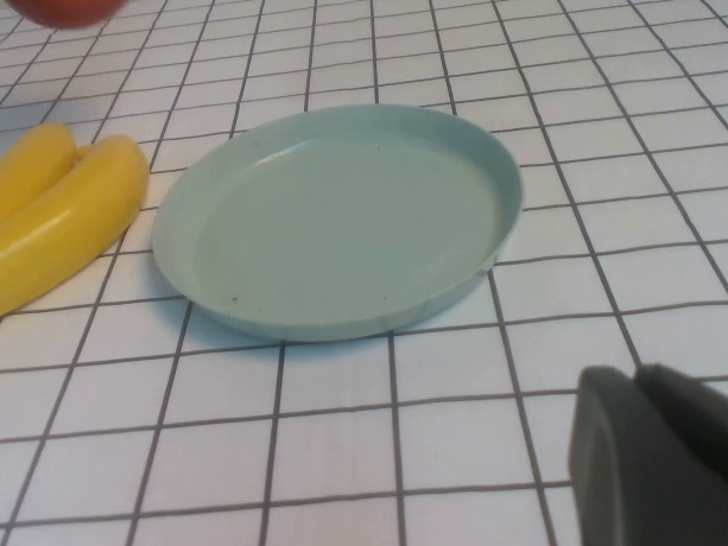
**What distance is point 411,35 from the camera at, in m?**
roughly 0.584 m

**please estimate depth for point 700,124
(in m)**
roughly 0.434 m

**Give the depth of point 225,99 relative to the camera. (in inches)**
roughly 21.2 in

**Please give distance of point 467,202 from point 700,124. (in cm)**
roughly 15.6 cm

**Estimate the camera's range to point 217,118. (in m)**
roughly 0.516 m

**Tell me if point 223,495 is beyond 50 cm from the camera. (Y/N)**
N

